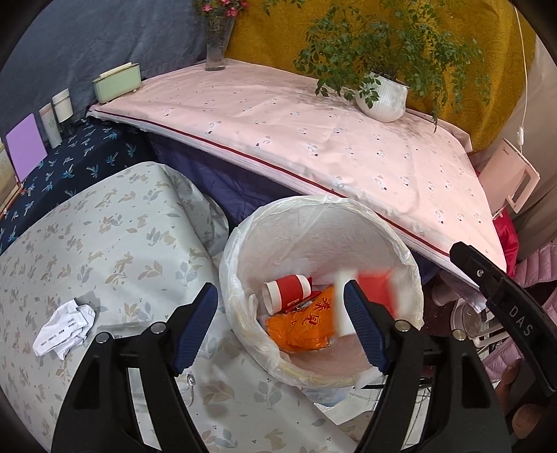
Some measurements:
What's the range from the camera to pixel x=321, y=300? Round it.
Somewhere near 37 centimetres.
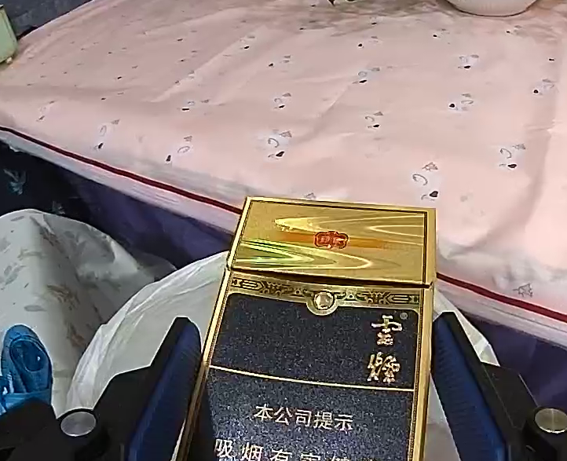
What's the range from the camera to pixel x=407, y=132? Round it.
Somewhere near 37 centimetres.
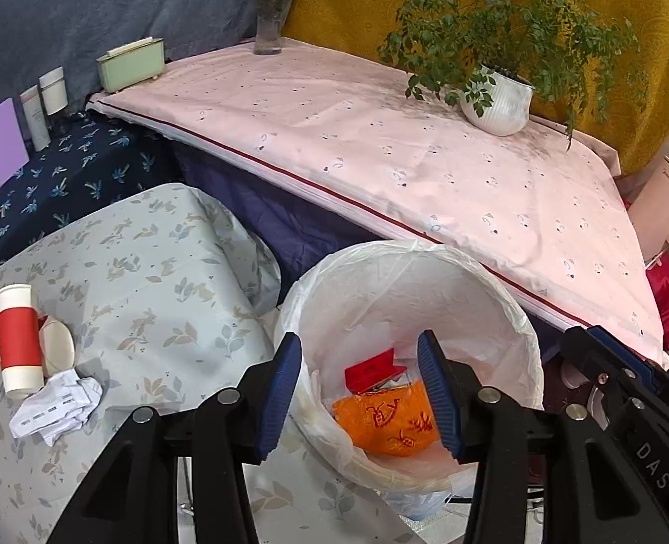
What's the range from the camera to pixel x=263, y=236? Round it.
Somewhere near 73 centimetres.
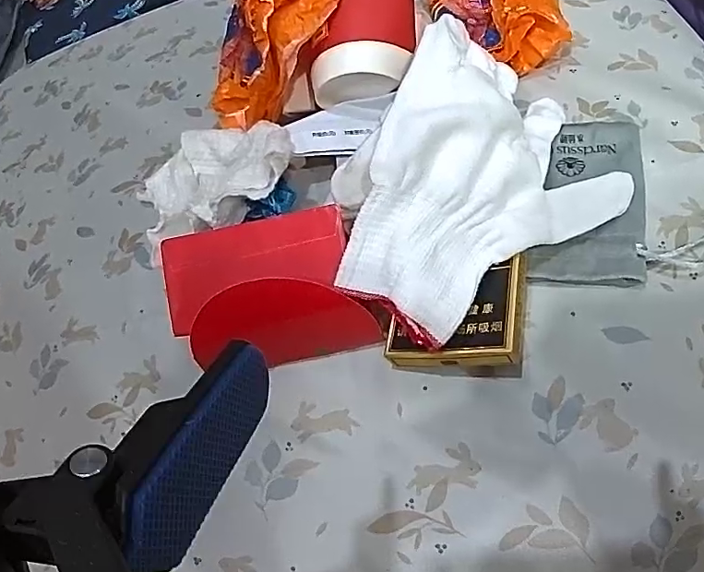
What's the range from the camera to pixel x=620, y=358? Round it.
Somewhere near 22 centimetres.
